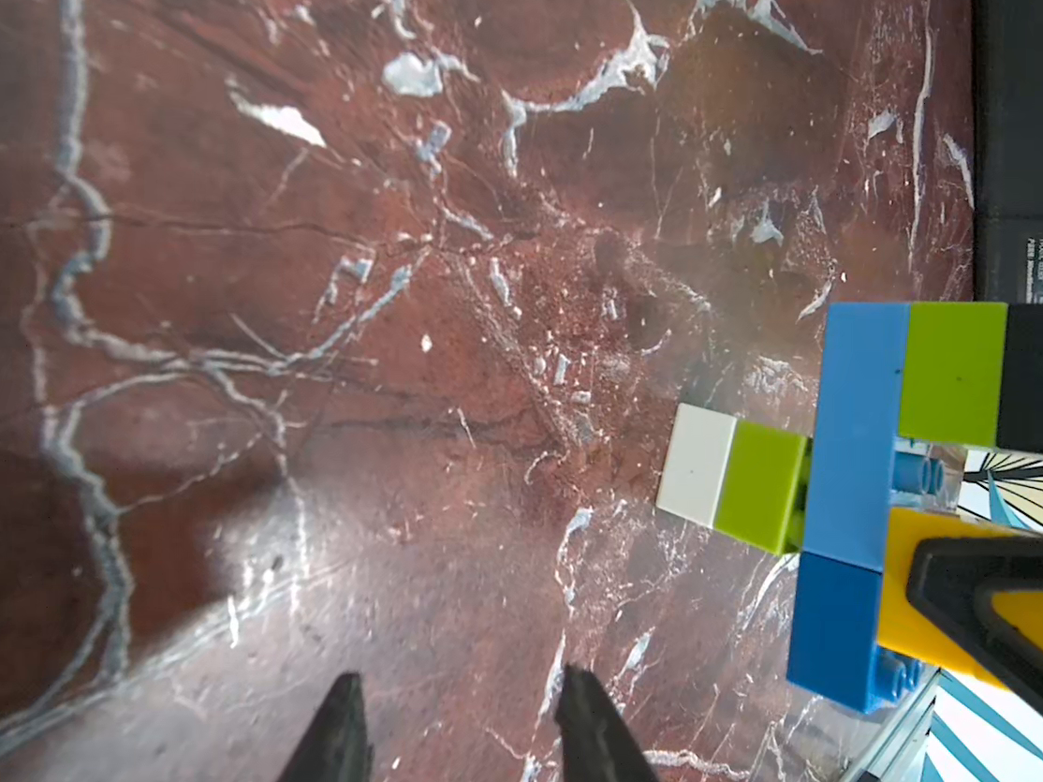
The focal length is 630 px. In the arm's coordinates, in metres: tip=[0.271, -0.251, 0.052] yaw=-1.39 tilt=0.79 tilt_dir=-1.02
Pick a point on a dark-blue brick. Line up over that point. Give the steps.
Dark-blue brick: at (831, 629)
Going straight down, the gripper lands at: (331, 591)
Error right in the image ≈ 0.109 m
Error up in the image ≈ -0.032 m
Image right, in the arm's axes = (cos(yaw), sin(yaw)) = (cos(-1.39), sin(-1.39)) = (0.180, -0.984)
Image up, in the arm's axes = (-sin(yaw), cos(yaw)) = (0.984, 0.180)
Move = error right × image right + error up × image up = 0.109 × (0.180, -0.984) + (-0.032) × (0.984, 0.180) = (-0.012, -0.113) m
Goal = tip + move = (0.271, -0.251) + (-0.012, -0.113) = (0.259, -0.364) m
Length of the move = √((-0.012)² + (-0.113)²) = 0.114 m
Lined up before moving (within 0.02 m)? 0.114 ≥ 0.02, so no
